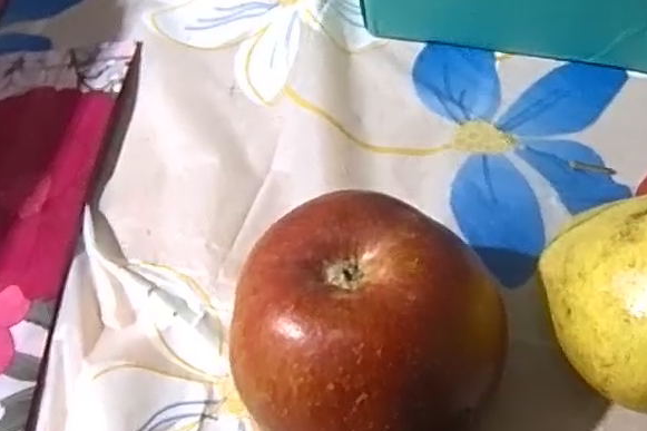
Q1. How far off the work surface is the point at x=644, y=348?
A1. 1.7 inches

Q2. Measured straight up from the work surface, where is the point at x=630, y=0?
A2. 1.3 inches

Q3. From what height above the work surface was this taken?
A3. 8.6 inches

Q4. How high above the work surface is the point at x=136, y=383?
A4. 0.0 inches

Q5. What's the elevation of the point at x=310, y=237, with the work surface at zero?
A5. 2.1 inches

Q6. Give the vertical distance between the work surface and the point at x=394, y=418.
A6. 1.6 inches

